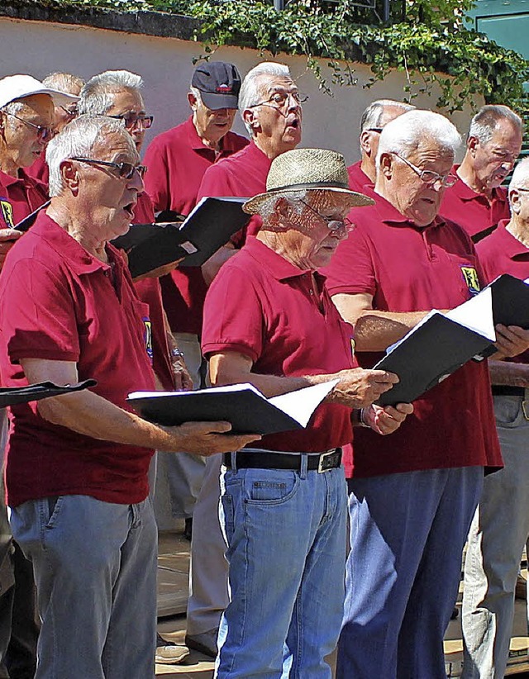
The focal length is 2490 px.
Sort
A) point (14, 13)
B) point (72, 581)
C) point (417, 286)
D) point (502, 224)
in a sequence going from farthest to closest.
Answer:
1. point (14, 13)
2. point (502, 224)
3. point (417, 286)
4. point (72, 581)

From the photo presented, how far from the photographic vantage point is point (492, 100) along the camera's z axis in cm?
1831

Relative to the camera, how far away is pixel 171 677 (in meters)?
9.70

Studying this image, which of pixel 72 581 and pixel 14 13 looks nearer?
pixel 72 581

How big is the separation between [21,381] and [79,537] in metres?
0.46

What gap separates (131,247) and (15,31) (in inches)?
170

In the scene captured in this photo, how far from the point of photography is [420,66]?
17.5 meters

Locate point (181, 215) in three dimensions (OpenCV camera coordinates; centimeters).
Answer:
(-38, -57, 1148)

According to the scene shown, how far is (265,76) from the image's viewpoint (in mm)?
11000

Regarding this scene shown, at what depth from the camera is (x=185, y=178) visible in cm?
1195

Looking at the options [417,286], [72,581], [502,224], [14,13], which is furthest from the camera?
[14,13]

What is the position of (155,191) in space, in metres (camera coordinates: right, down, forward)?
(-0.52, -0.71, 11.93)

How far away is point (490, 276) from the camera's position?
9.99 metres

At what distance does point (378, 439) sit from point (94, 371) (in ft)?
6.22

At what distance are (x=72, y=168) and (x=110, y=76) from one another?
3.49 meters

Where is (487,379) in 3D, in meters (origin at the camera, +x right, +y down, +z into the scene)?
(0.79, 0.14, 8.87)

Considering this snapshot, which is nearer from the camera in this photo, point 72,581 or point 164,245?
point 72,581

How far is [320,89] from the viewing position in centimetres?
1614

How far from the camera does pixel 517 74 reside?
18.5 m

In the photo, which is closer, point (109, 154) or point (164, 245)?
point (109, 154)

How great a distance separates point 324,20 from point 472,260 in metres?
7.70

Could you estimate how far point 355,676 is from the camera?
28.1 ft

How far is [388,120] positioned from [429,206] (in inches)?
125
